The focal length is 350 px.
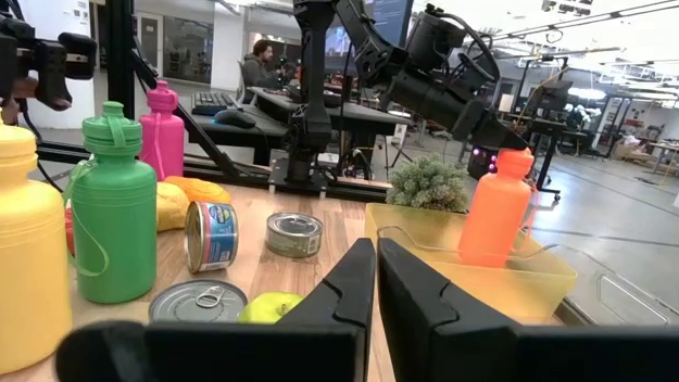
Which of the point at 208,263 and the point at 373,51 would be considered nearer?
the point at 208,263

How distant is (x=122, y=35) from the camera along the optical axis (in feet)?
2.124

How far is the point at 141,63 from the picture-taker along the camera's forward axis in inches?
26.59

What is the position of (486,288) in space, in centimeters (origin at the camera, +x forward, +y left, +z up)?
(42.9, -17.9, -11.9)

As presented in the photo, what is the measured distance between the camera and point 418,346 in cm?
6.7

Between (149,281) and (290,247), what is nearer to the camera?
(149,281)

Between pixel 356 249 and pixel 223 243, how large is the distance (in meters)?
0.344

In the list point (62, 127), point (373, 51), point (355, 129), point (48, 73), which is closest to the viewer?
point (48, 73)

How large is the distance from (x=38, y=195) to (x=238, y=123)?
800 millimetres

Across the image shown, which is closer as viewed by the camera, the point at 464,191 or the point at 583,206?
the point at 464,191

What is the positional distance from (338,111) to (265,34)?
4186 mm

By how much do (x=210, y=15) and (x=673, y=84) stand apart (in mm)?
6370

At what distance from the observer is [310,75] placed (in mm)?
697

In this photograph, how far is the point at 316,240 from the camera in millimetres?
517

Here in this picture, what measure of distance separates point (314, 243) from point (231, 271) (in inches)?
4.84

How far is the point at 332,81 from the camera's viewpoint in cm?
122.1

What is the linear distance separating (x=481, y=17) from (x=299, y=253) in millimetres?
5545

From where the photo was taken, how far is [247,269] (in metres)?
0.456

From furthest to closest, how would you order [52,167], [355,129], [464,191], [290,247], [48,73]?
1. [355,129]
2. [52,167]
3. [464,191]
4. [290,247]
5. [48,73]

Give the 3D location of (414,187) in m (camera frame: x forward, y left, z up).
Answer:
(0.584, -0.124, 0.006)

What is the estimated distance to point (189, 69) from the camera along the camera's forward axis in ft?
16.126

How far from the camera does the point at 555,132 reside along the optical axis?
4250 mm

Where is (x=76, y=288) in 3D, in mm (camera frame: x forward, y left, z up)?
(367, 274, -101)
